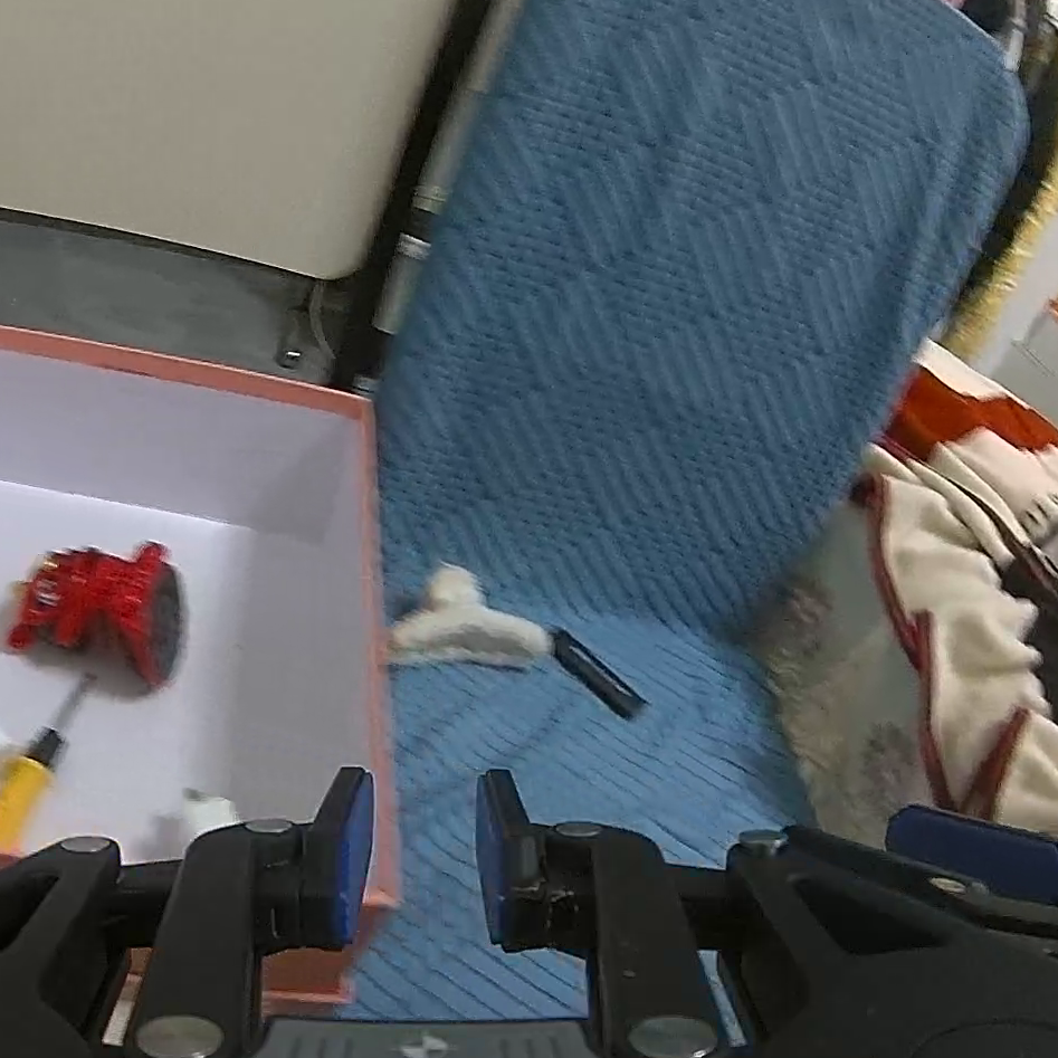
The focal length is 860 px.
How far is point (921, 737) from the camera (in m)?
0.480
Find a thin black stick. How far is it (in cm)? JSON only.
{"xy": [600, 672], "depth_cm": 58.2}
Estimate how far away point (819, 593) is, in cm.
62.5
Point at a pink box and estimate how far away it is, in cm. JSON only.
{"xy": [367, 610], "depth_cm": 38.4}
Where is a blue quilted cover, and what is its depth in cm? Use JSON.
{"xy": [656, 342], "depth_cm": 52.0}
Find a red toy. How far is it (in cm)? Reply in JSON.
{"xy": [103, 610], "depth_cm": 41.7}
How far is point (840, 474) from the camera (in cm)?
58.3
